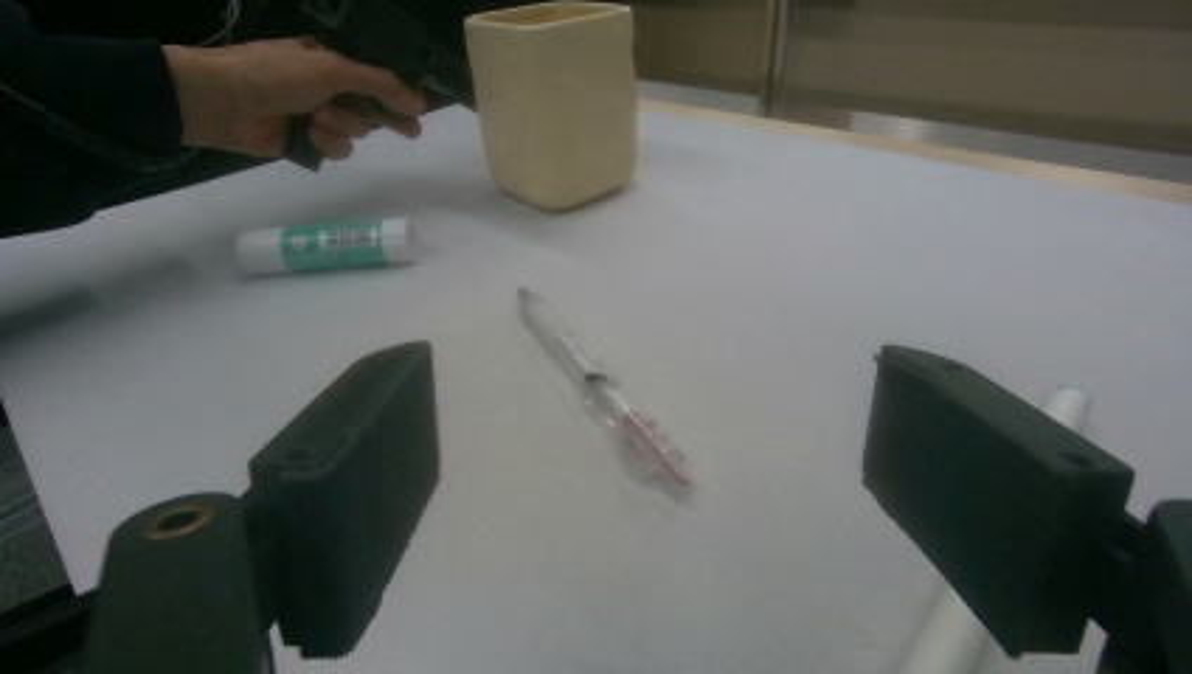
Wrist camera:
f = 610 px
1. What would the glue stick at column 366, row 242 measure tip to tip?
10.2 cm.
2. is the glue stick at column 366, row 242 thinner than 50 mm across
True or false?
True.
